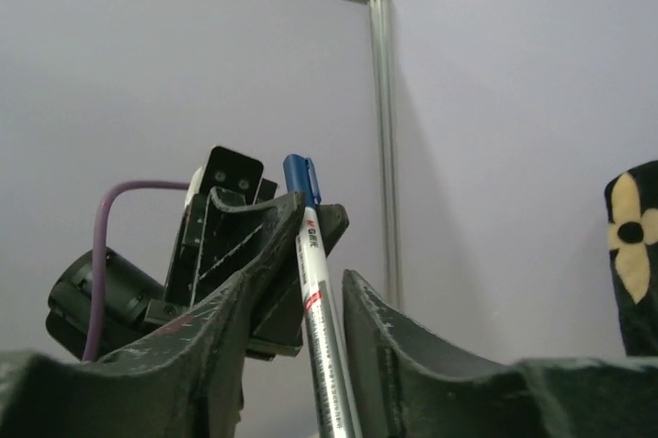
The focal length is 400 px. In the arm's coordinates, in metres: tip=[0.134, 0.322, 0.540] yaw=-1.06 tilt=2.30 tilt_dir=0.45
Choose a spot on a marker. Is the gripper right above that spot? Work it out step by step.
Marker: pixel (335, 406)
Where the gripper would land: (297, 277)
Offset right in the picture ≈ 0.010 m
Offset up in the picture ≈ -0.050 m
Picture right, in the arm's axes = (cos(yaw), sin(yaw)) = (cos(-1.06), sin(-1.06)) = (0.489, -0.872)
Picture up, in the arm's axes = (-sin(yaw), cos(yaw)) = (0.872, 0.489)
Move = offset right * picture right + offset up * picture up = 0.010 * (0.489, -0.872) + (-0.050) * (0.872, 0.489) = (-0.039, -0.033) m
Target = tip + move = (0.134, 0.322) + (-0.039, -0.033) = (0.095, 0.289) m
Distance to move = sqrt((-0.039)^2 + (-0.033)^2) = 0.051 m
Lined up (within 0.02 m)? 0.051 >= 0.02, so no
